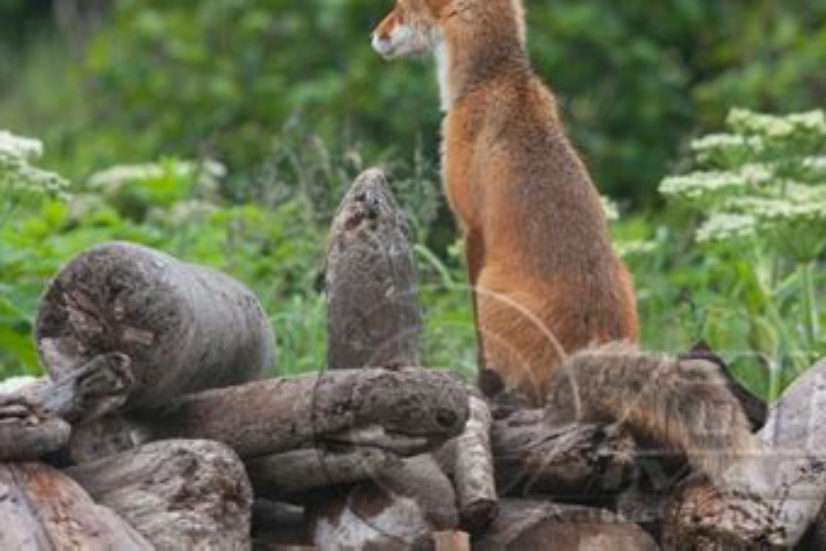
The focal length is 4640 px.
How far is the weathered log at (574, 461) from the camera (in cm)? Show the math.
Opposite edges: (493, 455), (638, 468)
Actual span ≈ 28.9 cm
Span in the image = √((638 - 493)² + (468 - 455)²) = 146 px
Depth = focal length × actual span / span in the image = 4640 × 28.9 / 146 = 918.5 cm
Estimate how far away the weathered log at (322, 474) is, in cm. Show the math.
Opposite edges: (253, 486), (399, 456)
Actual span ≈ 27.6 cm
Span in the image = √((399 - 253)² + (486 - 456)²) = 149 px
Depth = focal length × actual span / span in the image = 4640 × 27.6 / 149 = 859.5 cm
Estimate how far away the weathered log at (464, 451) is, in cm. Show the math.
Opposite edges: (472, 388), (480, 531)
Actual span ≈ 27.7 cm
Span in the image = √((480 - 472)² + (531 - 388)²) = 143 px
Depth = focal length × actual span / span in the image = 4640 × 27.7 / 143 = 898.8 cm
